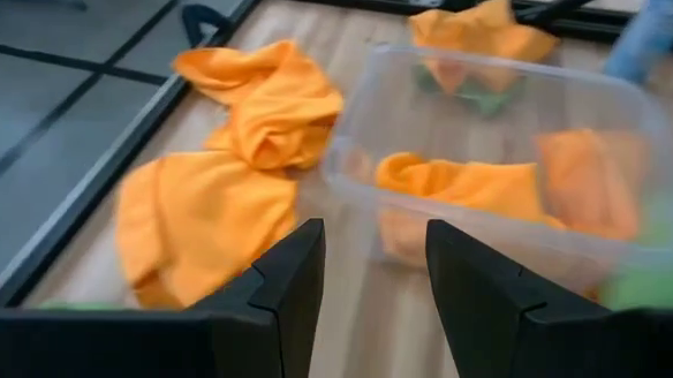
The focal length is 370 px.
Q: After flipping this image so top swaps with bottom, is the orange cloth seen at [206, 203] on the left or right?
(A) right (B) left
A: (B)
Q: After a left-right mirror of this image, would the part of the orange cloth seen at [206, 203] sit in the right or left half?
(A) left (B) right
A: (B)
